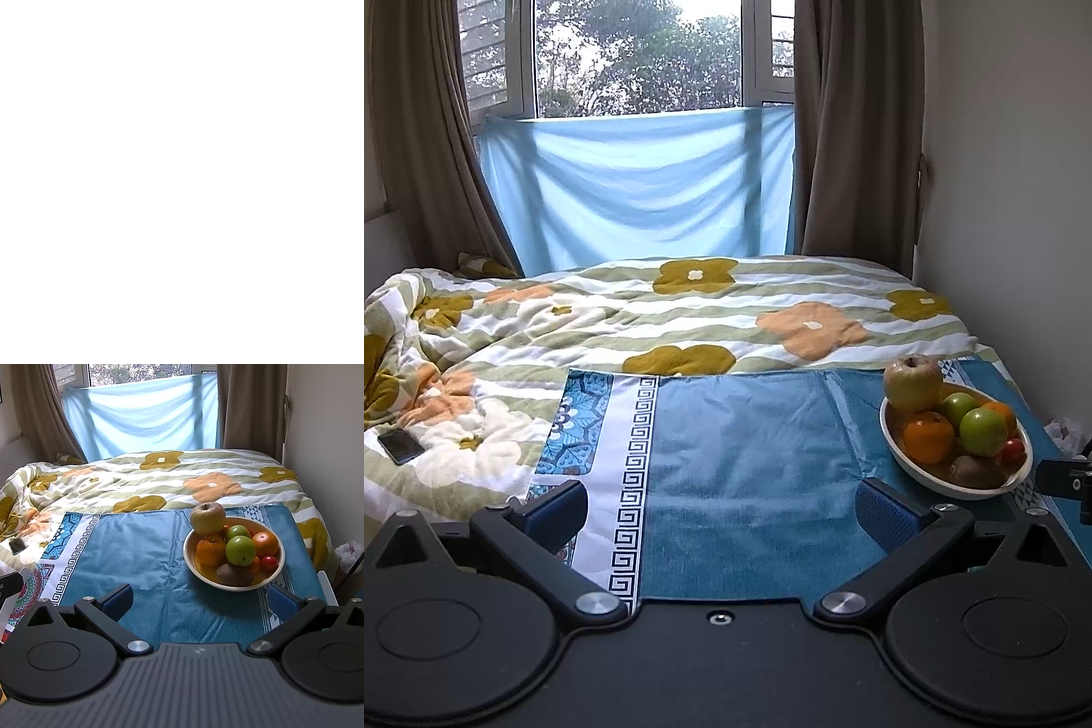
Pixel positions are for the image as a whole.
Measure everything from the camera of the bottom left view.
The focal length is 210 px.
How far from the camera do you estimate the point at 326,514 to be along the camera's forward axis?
958mm

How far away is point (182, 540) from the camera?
47.9 centimetres

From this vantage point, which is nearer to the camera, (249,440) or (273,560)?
(273,560)

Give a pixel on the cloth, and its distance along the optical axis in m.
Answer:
(145, 560), 0.446 m

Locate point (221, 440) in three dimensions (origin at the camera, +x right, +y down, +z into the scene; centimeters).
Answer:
(31.3, -85.3, 151.8)

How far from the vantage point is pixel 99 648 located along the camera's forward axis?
0.055m

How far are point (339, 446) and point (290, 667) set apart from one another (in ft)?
3.734

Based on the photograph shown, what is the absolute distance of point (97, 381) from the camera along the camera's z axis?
48.19 inches

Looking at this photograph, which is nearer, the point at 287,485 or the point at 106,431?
the point at 287,485

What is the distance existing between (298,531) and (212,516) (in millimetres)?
236

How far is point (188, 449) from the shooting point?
1.667 meters

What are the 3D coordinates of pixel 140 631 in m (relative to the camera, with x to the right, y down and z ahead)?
(-0.072, 0.144, 0.327)

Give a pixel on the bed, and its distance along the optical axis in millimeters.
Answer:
[168, 481], 1081 millimeters

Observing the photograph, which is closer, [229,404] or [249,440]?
[229,404]

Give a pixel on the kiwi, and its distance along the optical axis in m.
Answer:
(234, 574), 0.349 m

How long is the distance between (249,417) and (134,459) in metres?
0.906

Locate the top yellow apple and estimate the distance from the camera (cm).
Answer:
(208,519), 39.7 cm

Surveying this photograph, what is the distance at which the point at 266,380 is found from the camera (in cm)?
106.1

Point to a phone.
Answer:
[17, 545]

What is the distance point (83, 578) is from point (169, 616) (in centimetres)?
21.5

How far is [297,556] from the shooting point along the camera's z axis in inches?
15.78

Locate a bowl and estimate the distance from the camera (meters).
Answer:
(189, 557), 0.403 meters

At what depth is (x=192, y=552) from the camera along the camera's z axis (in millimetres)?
428
